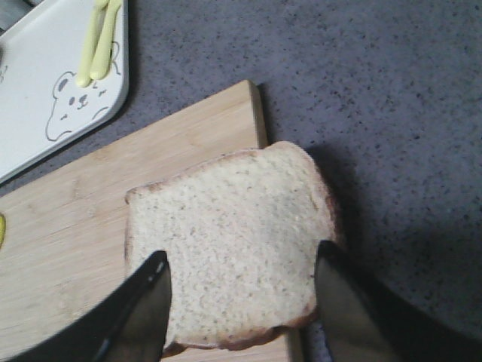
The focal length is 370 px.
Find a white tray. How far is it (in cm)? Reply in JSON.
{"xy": [46, 111], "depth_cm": 42.2}
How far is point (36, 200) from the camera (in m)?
0.343
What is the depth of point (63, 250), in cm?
30.0
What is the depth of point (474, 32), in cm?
21.2
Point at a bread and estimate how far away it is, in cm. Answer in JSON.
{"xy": [239, 222], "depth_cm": 20.7}
